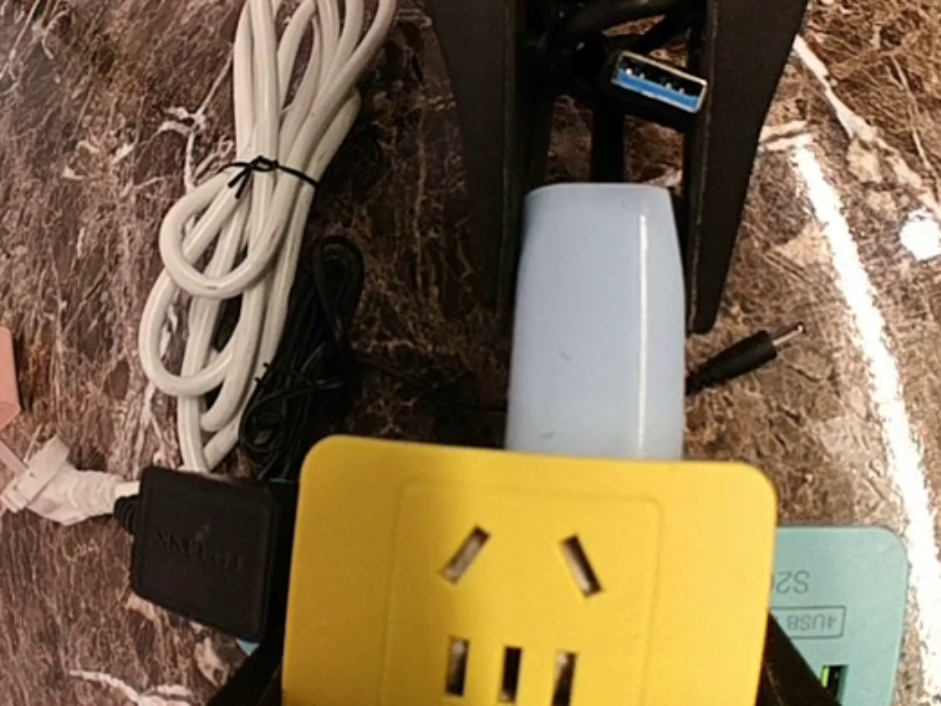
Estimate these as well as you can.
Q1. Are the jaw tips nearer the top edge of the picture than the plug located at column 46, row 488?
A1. no

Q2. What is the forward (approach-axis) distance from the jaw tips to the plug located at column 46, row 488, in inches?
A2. 3.4

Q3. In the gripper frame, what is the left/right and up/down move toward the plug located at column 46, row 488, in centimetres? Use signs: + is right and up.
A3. -16.6, -5.5

